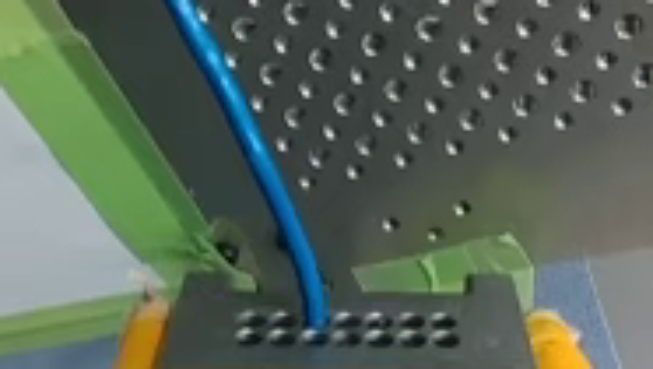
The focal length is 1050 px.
Find the distance between the spot at pixel [377, 240] and the camera. In centimeters, please. Number only. Answer: 41.9
Find the distance between the spot at pixel [514, 114] and the camera. In centimeters, please. Number only. Answer: 36.6
Find the distance between the spot at pixel [198, 209] and the camera. In centimeters, please. Number only. Answer: 42.6
Find the distance between the spot at pixel [275, 261] and the camera. In centimeters, please. Number only. Answer: 43.9
Find the distance between the spot at pixel [50, 57] and the camera. In centimeters, please. Number only. Answer: 38.4
